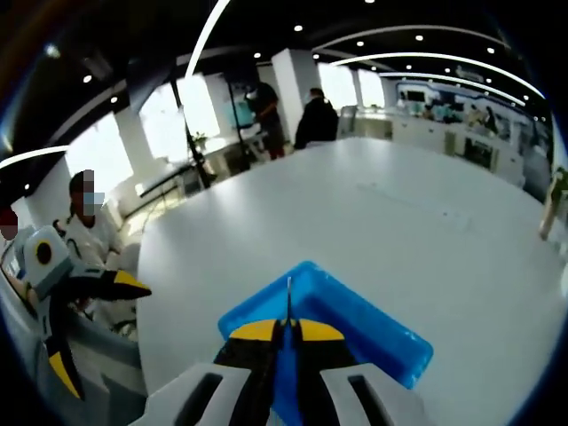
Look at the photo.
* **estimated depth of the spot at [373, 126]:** 2600 millimetres.
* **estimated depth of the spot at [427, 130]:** 1540 millimetres.
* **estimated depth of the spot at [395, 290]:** 208 millimetres.
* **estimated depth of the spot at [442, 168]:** 488 millimetres.
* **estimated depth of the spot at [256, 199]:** 510 millimetres.
